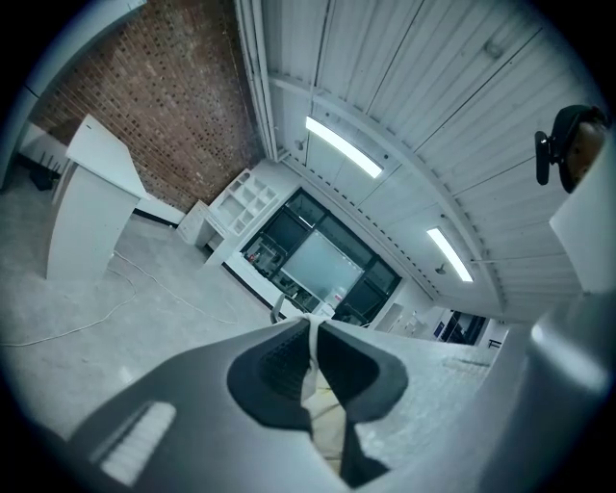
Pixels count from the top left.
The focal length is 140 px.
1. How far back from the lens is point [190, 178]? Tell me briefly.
I'd say 1.88m.
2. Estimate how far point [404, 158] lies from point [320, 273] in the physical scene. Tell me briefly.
Roughly 2.71m.
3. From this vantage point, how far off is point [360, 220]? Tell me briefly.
It's roughly 3.13m from the lens.
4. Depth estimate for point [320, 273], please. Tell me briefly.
3.34m from the camera.
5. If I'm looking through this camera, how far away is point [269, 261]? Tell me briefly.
Roughly 3.27m.
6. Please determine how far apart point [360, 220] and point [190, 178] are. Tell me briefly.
They're about 3.41m apart.
